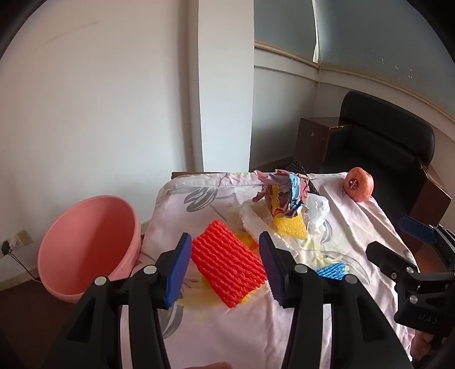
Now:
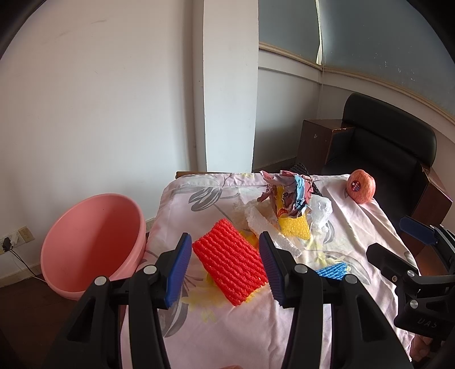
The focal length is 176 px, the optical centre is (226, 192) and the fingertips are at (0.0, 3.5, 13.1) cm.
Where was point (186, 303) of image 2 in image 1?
[182, 304]
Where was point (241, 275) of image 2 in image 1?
[236, 277]
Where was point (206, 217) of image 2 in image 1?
[202, 218]
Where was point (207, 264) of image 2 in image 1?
[200, 266]
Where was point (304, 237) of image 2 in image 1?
[300, 236]
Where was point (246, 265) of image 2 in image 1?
[240, 266]
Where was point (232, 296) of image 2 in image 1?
[227, 298]
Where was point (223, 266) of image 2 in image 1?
[217, 268]
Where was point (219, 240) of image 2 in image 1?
[213, 241]
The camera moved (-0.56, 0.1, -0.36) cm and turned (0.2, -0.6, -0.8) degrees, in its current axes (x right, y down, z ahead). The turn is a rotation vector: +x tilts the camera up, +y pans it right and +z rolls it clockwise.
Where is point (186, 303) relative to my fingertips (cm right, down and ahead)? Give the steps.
Match in image 1: (182, 304)
Lens distortion: too large to triangulate
Depth by eye ~ 18.0 cm
Right of the camera ~ -4.8 cm
Down from the camera ~ 13.5 cm
From the fingertips = (right, down, depth) - fingertips = (-4.8, 13.5, 18.0) - (0.0, 3.5, 13.1) = (-4.8, 10.0, 4.9) cm
Is that point where the fingertips would close? no
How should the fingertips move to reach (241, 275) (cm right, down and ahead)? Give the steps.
Match in image 1: (236, 277)
Lens distortion: small
With the camera's turn undone = (236, 277) rotated by (-0.2, 0.6, 0.8) degrees = (237, 278)
Parallax in x = 237 - 241 = -4 px, too small to triangulate
Depth by eye ~ 17.2 cm
Right of the camera ~ 1.6 cm
Down from the camera ~ 8.9 cm
From the fingertips = (right, down, depth) - fingertips = (1.6, 8.9, 17.2) - (0.0, 3.5, 13.1) = (1.6, 5.4, 4.1) cm
Is that point where the fingertips would close? no
